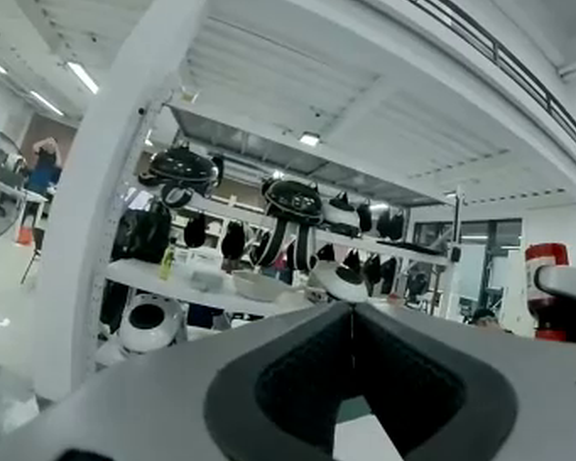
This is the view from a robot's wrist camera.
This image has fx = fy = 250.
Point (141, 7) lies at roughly 1.7 m from the camera.
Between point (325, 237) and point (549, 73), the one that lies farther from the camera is point (549, 73).
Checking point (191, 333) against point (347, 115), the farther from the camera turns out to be point (347, 115).
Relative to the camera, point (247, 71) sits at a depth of 2.4 m.
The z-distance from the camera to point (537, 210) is 2.9 m.
